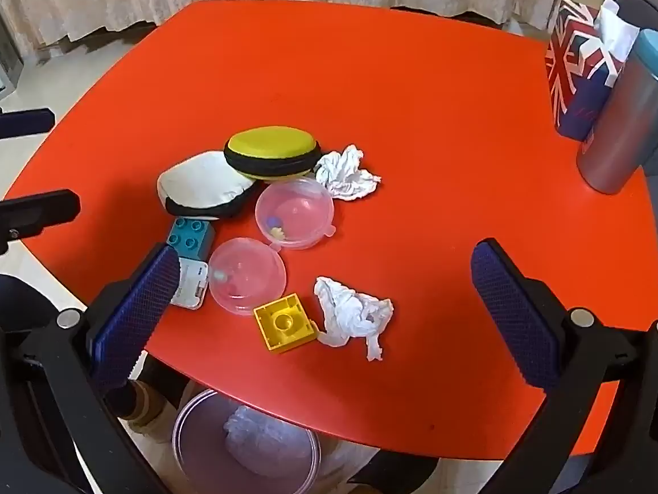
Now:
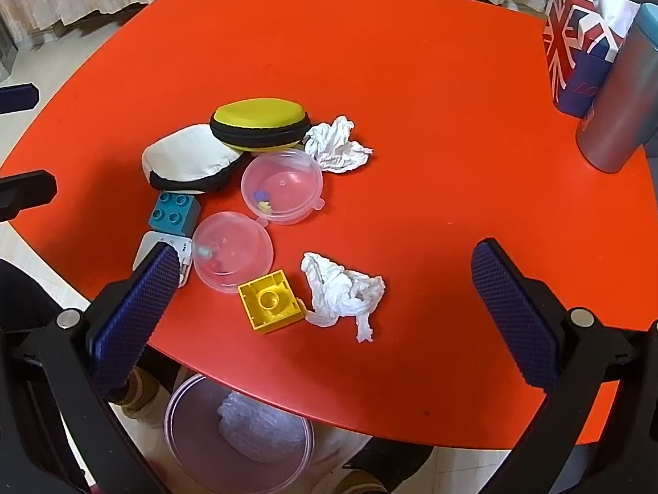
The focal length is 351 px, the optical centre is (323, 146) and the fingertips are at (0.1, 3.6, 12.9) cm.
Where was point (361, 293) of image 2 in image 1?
[371, 315]
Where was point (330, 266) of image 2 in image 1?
[341, 289]
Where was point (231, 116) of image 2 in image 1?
[244, 146]
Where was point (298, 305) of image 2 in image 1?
[311, 327]
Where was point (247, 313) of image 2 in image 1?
[262, 334]
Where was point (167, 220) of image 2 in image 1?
[183, 245]
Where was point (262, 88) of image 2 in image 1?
[272, 117]
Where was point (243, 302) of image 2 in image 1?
[259, 324]
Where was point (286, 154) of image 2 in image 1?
[297, 182]
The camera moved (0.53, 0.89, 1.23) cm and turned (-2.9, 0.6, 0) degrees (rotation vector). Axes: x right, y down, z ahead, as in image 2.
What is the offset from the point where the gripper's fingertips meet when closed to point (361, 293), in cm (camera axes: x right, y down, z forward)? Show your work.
In image 1: (371, 315)
Lens distortion: too large to triangulate
Depth by eye ≈ 19.2 cm
Right of the camera ≈ 2.2 cm
Down from the camera ≈ 8.6 cm
Offset = (right, down, depth) − fingertips = (2.2, 8.6, 19.2) − (0.1, 3.6, 12.9) = (2.1, 5.0, 6.3) cm
Between the fingers? no
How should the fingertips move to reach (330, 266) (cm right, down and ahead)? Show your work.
In image 1: (341, 289)
Lens distortion: small
With the camera's turn undone = (341, 289) rotated by (2.9, -0.6, 0) degrees = (337, 269)
Parallax in x = 337 − 330 = 7 px, too small to triangulate
Depth by eye ≈ 21.6 cm
Right of the camera ≈ 0.4 cm
Down from the camera ≈ 7.7 cm
Offset = (right, down, depth) − fingertips = (0.4, 7.7, 21.6) − (0.1, 3.6, 12.9) = (0.3, 4.1, 8.7) cm
Between the fingers? no
